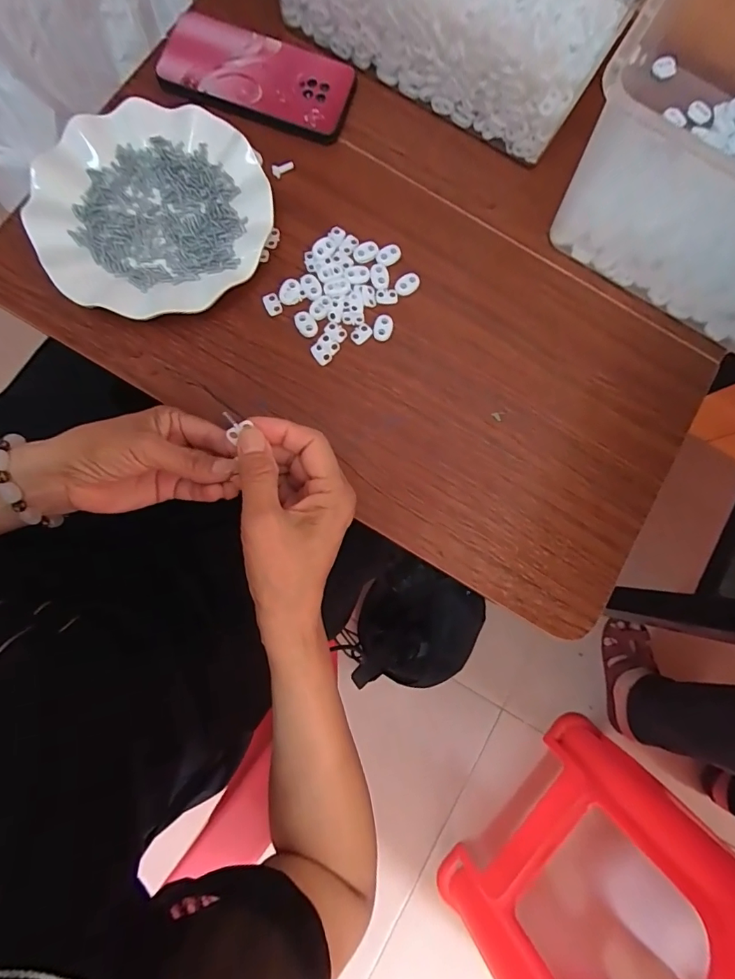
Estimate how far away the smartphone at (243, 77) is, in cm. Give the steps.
Edges: (163, 45), (349, 107)
Physical span parallel to the image plane ≈ 17.1 cm
Apparent span = √((349 − 163)² + (107 − 45)²) = 196 px
Focal length ≈ 460 px
Distance = focal length × physical span ÷ apparent span = 460 × 17.1 ÷ 196 = 40.1 cm
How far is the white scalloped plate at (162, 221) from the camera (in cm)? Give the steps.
Edges: (20, 212), (273, 212)
Physical span parallel to the image plane ≈ 20.9 cm
Apparent span = 273 − 20 = 253 px
Distance = focal length × physical span ÷ apparent span = 460 × 20.9 ÷ 253 = 38.0 cm
